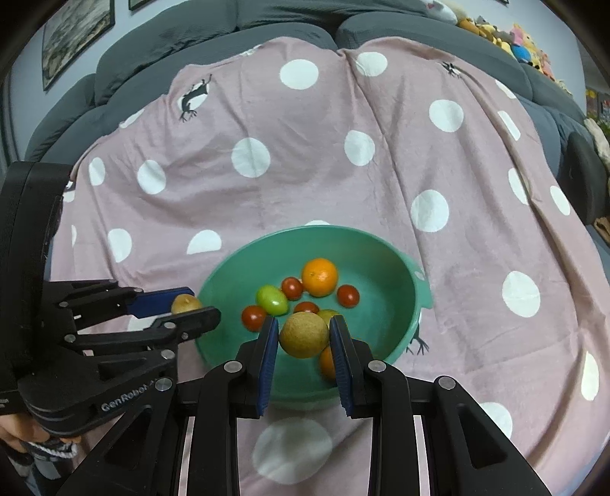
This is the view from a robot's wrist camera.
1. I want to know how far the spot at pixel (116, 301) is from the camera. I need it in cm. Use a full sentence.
The spot at pixel (116, 301) is at a depth of 12.2 centimetres.
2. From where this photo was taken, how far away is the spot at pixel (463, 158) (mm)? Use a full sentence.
In camera coordinates, the spot at pixel (463, 158) has a depth of 294 millimetres.
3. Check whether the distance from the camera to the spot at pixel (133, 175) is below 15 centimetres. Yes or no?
No
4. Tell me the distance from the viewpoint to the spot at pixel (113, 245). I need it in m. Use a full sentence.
Along the camera's viewing axis, the spot at pixel (113, 245) is 0.363 metres out.
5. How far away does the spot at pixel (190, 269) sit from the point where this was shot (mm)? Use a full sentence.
The distance between the lens and the spot at pixel (190, 269) is 363 millimetres.
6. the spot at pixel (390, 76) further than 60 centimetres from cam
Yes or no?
No
